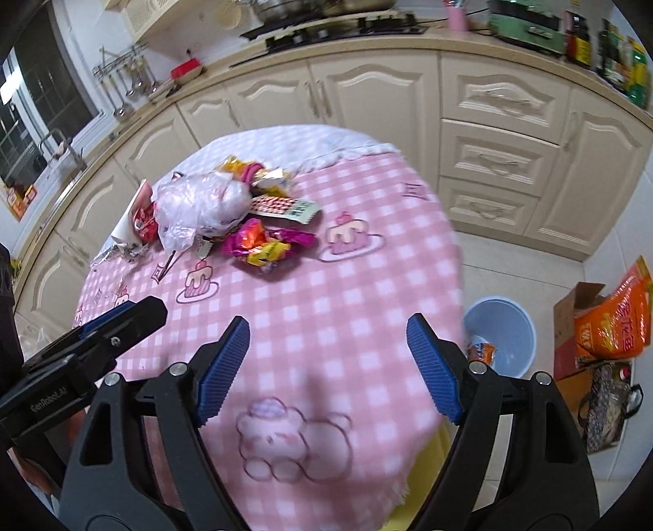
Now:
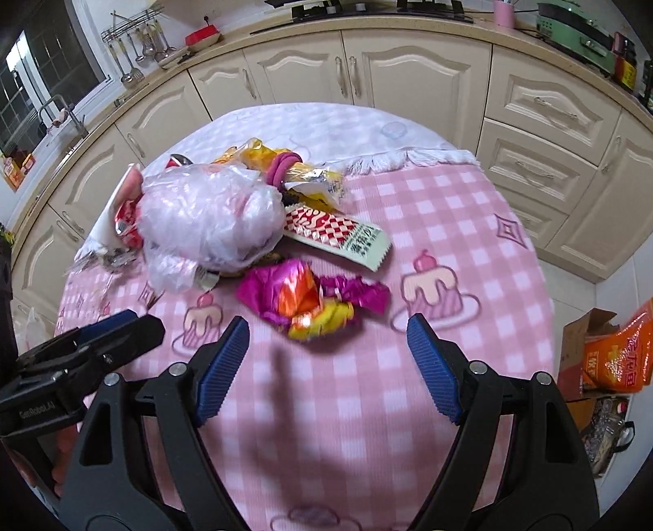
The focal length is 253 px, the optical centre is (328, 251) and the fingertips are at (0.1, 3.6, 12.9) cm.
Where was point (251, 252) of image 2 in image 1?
[228, 220]
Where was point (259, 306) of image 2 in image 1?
[232, 249]
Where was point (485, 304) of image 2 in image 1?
[389, 238]
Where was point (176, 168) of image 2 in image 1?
[179, 178]
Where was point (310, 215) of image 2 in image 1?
[267, 199]
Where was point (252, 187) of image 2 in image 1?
[229, 183]
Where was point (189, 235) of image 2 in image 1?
[190, 213]
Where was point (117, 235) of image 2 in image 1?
[135, 231]
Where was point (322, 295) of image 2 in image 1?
[268, 235]
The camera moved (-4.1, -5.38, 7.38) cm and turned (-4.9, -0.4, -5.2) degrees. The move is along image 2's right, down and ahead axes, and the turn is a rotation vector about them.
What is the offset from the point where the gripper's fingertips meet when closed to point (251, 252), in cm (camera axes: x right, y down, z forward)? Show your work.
Same point in image 1: (228, 220)
Lens distortion: small
With the camera's turn undone = (228, 220) rotated by (4.9, 0.4, 5.2) degrees = (233, 189)
Parallax in y = 189 − 252 = -63 px
Pixels from centre = 189 − 251 = -62 px
Depth = (focal length × move down − pixels from centre × move ahead) ÷ parallax = (253 × (-5.38) − (-62) × 7.38) ÷ (-63) = (-1361.14 − (-457.56)) ÷ (-63) = -903.58 ÷ (-63) = 14.3 cm
Right of the camera ≈ -4.5 cm
Down from the camera ≈ 0.0 cm
From the fingertips = (right, down, depth) − fingertips = (-4.5, 0.0, 14.3) − (0.1, 3.6, 12.9) = (-4.6, -3.6, 1.4) cm
Between the fingers? no
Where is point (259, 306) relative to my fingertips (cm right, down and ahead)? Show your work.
Same point in image 1: (232, 249)
Lens distortion: small
With the camera's turn undone = (232, 249) rotated by (4.9, 0.4, 5.2) degrees = (235, 219)
Parallax in y = 219 − 306 = -87 px
Pixels from centre = 219 − 251 = -32 px
Depth = (focal length × move down − pixels from centre × move ahead) ÷ parallax = (253 × (-5.38) − (-32) × 7.38) ÷ (-87) = (-1361.14 − (-236.16)) ÷ (-87) = -1124.98 ÷ (-87) = 12.9 cm
Right of the camera ≈ -3.7 cm
Down from the camera ≈ 2.9 cm
From the fingertips = (right, down, depth) − fingertips = (-3.7, 2.9, 12.9) − (0.1, 3.6, 12.9) = (-3.8, -0.7, 0.0) cm
Between the fingers? maybe
